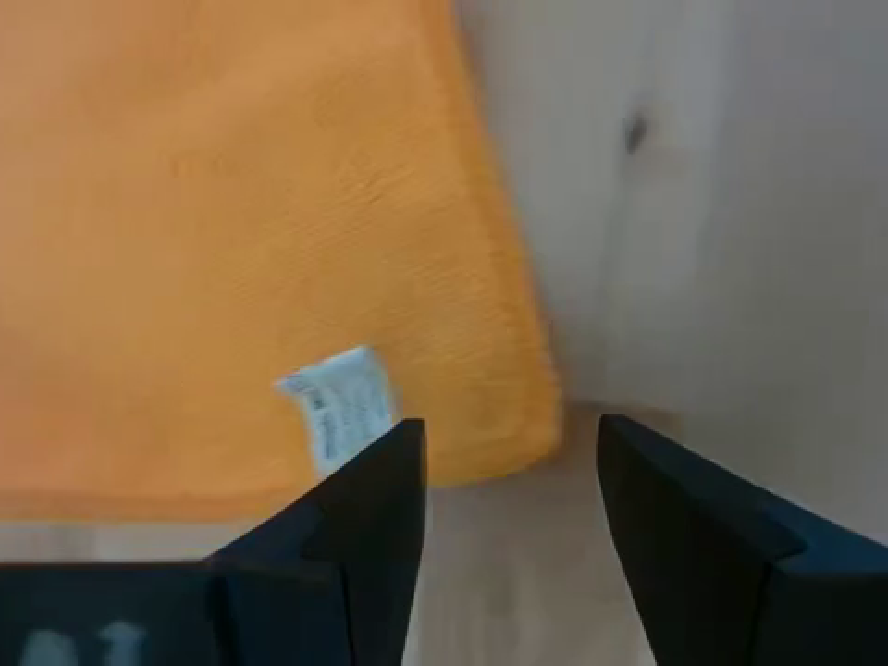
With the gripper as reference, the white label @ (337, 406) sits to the left.
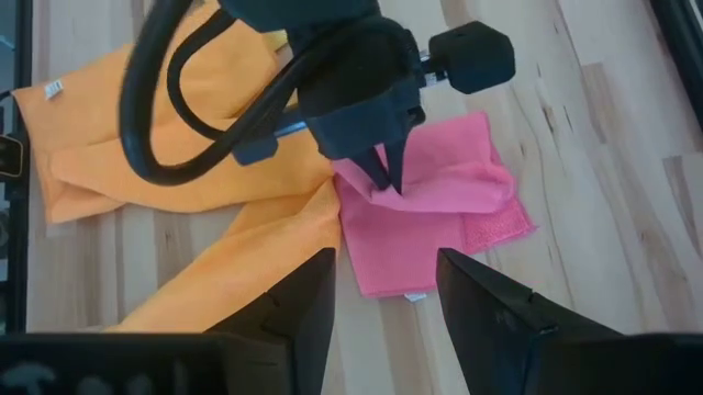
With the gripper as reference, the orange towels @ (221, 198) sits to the left.
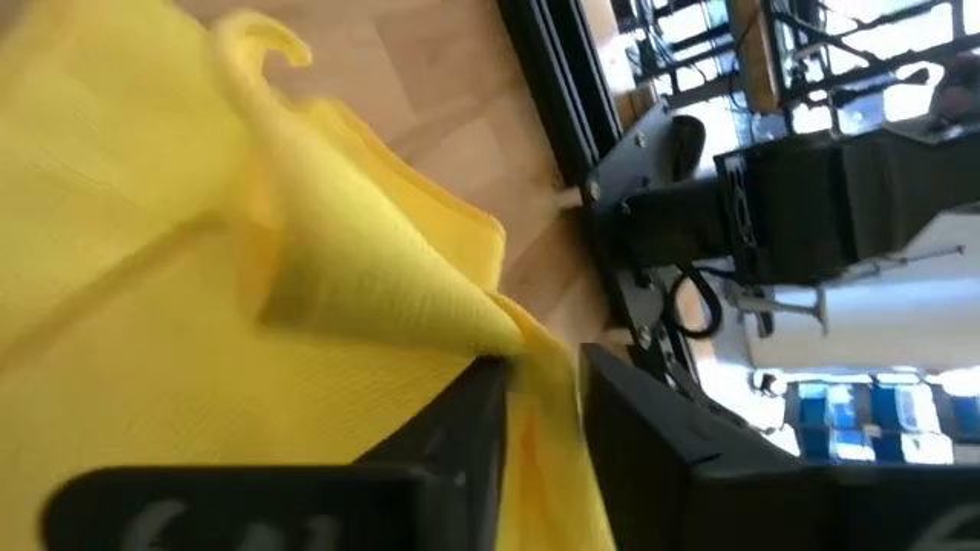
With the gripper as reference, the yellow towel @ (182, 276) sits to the left.
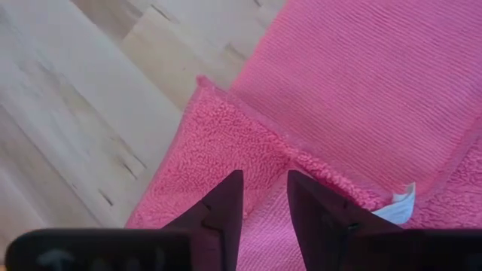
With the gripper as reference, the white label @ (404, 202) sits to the right.
